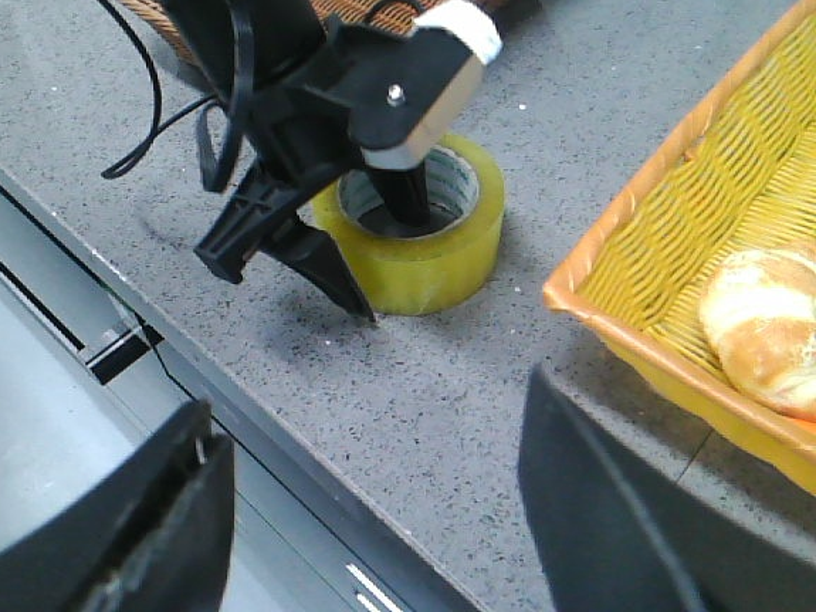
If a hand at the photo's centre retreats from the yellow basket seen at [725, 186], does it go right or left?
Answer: left
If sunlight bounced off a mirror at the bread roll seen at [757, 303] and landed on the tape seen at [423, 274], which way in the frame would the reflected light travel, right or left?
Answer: left
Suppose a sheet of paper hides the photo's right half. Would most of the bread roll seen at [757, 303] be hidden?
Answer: yes
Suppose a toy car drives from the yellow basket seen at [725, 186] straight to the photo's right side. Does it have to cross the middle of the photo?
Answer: no
